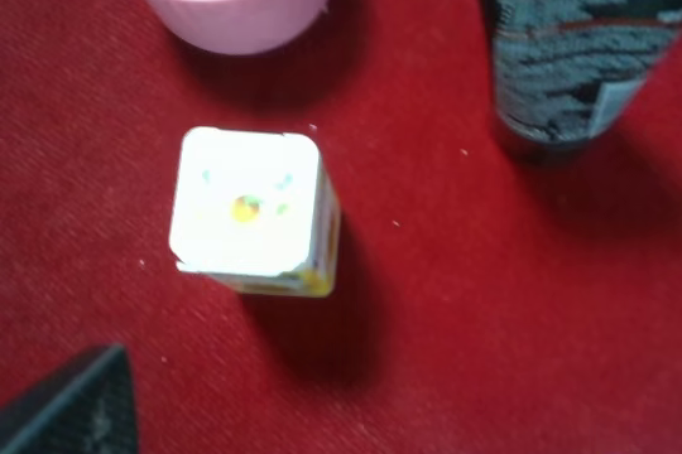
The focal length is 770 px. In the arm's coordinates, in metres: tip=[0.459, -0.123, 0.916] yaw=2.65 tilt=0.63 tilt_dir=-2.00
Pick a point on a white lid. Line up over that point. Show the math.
White lid: pixel (243, 221)
Where the gripper would land: (418, 386)
Error right in the picture ≈ -0.052 m
Error up in the picture ≈ 0.048 m
Picture right, in the arm's axes = (cos(yaw), sin(yaw)) = (cos(2.65), sin(2.65)) = (-0.882, 0.472)
Picture up, in the arm's axes = (-sin(yaw), cos(yaw)) = (-0.472, -0.882)
Move = error right × picture right + error up × picture up = -0.052 × (-0.882, 0.472) + 0.048 × (-0.472, -0.882) = (0.023, -0.067) m
Goal = tip + move = (0.459, -0.123) + (0.023, -0.067) = (0.482, -0.190) m
Distance to move = √(0.023² + (-0.067)²) = 0.071 m
Lined up before the move (within 0.02 m)? 0.071 ≥ 0.02, so no
